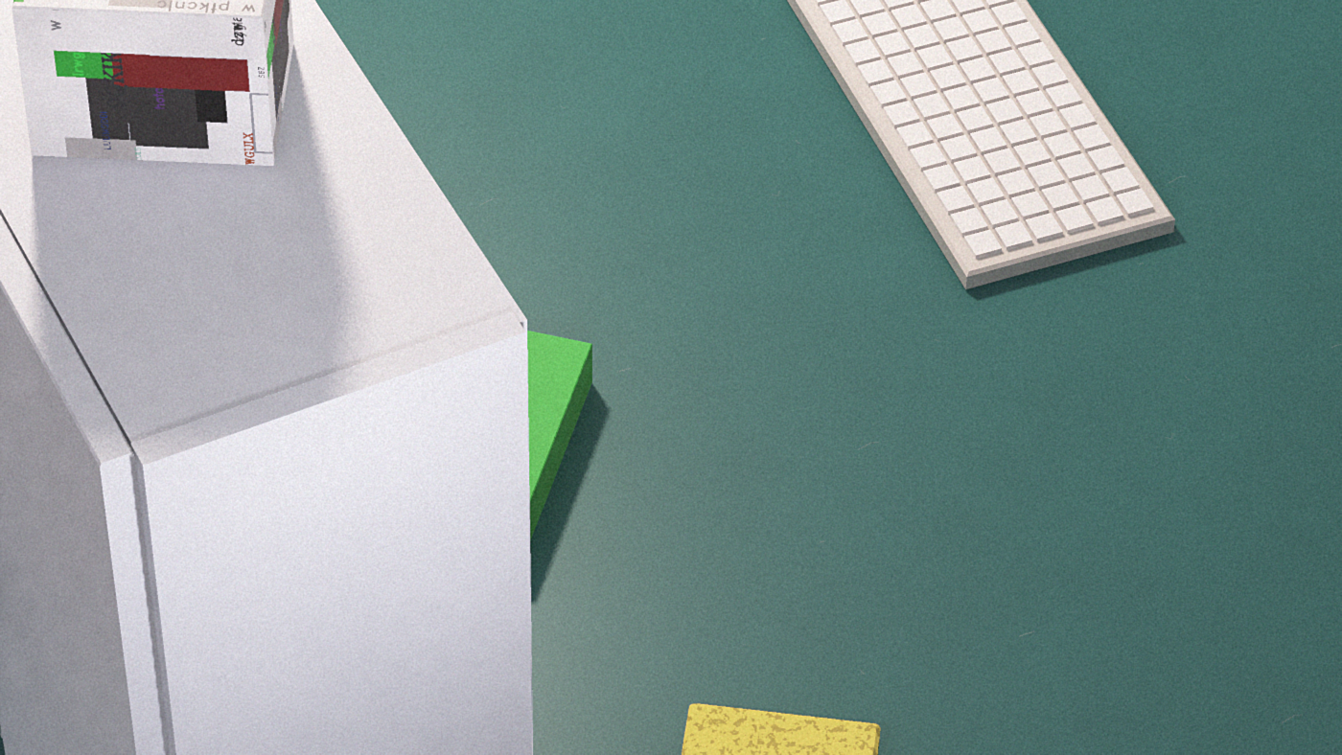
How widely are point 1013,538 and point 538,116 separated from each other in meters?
0.416

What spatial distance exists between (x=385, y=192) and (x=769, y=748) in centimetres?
50.8

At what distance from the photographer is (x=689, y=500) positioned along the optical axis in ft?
7.274

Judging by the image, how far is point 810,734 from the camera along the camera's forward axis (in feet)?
6.784

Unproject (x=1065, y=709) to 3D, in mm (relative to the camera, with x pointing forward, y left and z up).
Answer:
(2123, -202, -170)

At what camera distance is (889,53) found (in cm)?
243.9

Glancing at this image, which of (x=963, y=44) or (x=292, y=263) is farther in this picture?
(x=963, y=44)

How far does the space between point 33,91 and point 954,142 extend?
0.855m

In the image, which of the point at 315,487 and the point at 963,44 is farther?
the point at 963,44

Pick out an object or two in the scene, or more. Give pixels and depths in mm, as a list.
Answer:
- box (154, 78): 1632 mm

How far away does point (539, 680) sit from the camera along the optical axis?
213.0cm

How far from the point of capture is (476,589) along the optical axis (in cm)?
169.9

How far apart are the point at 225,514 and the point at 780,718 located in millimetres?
544

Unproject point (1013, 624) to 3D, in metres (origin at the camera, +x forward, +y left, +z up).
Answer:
(2.161, -0.179, -0.129)

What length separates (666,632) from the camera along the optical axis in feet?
7.066

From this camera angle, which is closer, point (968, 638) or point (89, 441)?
point (89, 441)

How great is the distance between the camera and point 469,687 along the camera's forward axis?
68.57 inches

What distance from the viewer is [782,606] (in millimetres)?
2167
